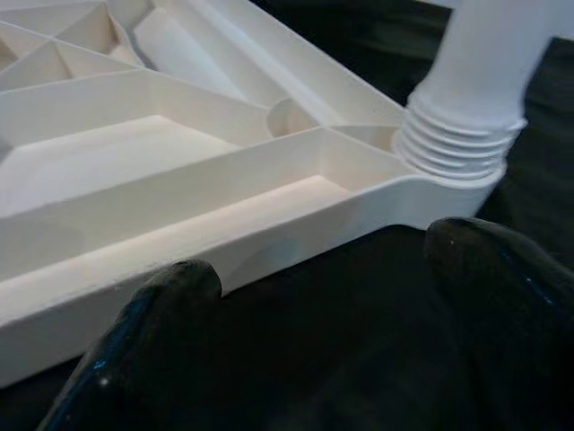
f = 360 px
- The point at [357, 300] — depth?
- The photo places the point at [357, 300] at a depth of 170 mm.
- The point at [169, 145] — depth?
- The photo places the point at [169, 145] at a depth of 240 mm.
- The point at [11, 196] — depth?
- The photo places the point at [11, 196] at a depth of 186 mm.
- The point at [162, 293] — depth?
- The photo places the point at [162, 293] at a depth of 75 mm.
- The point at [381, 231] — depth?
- The photo places the point at [381, 231] at a depth of 208 mm.
